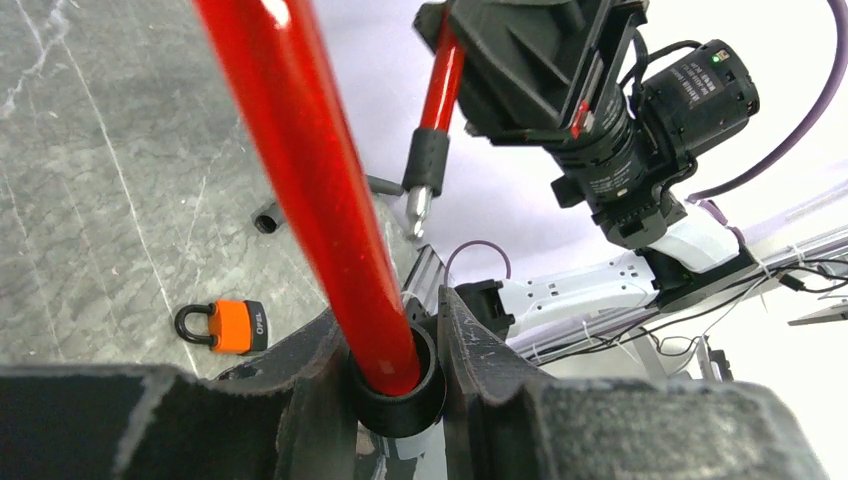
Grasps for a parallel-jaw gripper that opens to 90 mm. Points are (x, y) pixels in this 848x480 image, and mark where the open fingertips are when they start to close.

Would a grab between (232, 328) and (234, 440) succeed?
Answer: No

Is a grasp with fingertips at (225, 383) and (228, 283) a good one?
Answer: Yes

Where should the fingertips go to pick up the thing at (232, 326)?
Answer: [[213, 293], [221, 368]]

